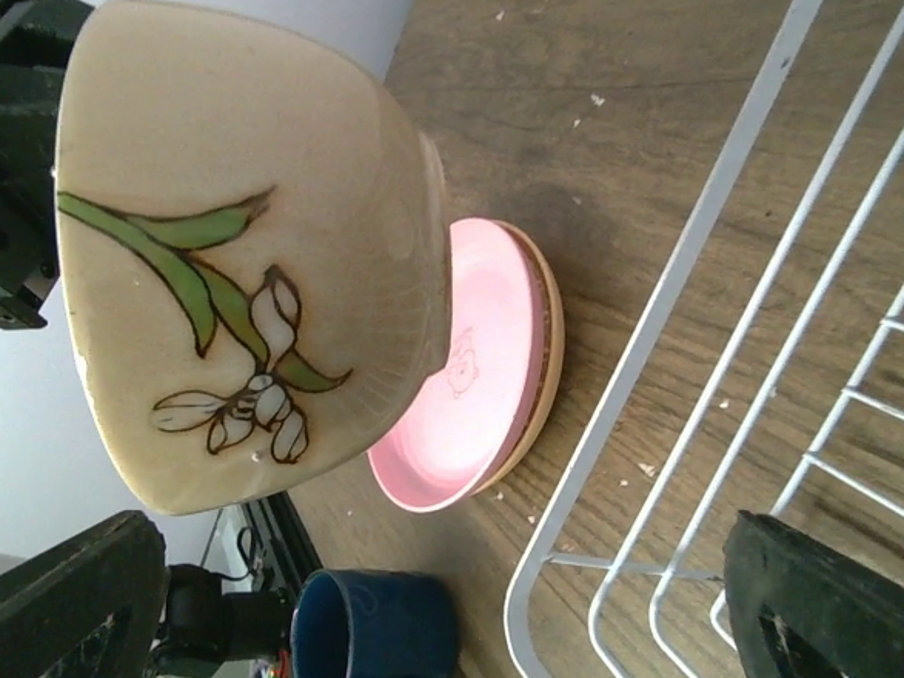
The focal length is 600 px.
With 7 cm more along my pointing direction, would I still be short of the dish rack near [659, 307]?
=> Yes
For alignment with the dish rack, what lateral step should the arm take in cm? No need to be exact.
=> 7 cm to the right
